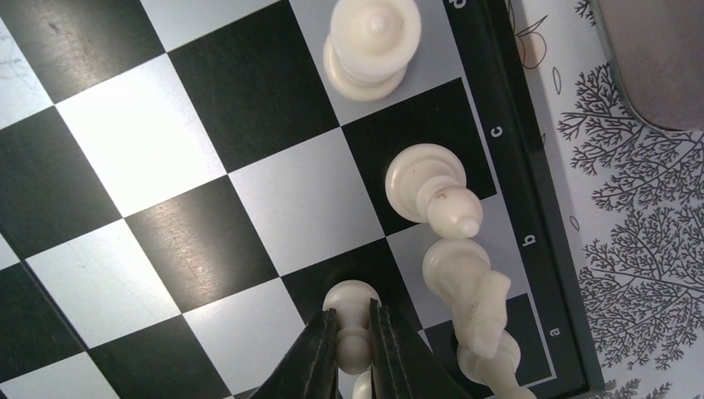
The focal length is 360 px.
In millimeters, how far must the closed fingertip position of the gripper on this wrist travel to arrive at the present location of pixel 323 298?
14

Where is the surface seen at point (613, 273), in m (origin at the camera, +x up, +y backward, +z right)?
(-0.024, -0.119, 0.088)

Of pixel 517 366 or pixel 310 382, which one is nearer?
pixel 310 382

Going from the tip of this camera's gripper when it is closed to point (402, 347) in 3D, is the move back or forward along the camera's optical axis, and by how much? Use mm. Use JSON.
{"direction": "back", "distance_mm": 26}

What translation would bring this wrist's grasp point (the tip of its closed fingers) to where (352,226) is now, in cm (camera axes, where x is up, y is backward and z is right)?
(2.8, -0.1, -0.2)

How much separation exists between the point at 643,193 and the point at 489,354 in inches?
3.29

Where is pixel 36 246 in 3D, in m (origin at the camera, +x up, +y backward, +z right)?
(-0.012, -0.097, -0.087)

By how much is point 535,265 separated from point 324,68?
0.078m

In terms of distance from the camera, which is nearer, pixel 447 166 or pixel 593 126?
pixel 447 166

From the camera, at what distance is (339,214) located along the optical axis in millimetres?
95

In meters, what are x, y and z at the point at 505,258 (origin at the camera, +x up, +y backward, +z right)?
(-0.015, -0.099, 0.042)

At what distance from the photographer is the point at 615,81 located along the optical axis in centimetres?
10.2

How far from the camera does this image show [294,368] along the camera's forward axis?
6.3 centimetres

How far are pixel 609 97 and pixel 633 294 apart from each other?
2.66 inches

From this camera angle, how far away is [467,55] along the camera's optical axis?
85mm

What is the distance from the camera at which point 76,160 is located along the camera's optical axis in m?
0.091

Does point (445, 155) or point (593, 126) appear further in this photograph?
point (593, 126)

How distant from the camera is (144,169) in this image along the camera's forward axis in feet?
0.300

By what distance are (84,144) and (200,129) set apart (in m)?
0.030

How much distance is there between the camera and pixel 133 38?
0.273ft

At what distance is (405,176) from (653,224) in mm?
91

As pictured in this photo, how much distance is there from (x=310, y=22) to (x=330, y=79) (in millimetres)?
14

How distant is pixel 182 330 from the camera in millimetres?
104

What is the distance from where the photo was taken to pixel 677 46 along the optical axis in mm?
100

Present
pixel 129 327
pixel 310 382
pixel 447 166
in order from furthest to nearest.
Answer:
pixel 129 327, pixel 447 166, pixel 310 382

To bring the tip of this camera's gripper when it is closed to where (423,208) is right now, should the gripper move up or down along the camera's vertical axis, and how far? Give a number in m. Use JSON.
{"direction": "up", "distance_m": 0.033}

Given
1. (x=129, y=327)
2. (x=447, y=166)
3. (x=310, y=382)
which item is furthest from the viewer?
(x=129, y=327)
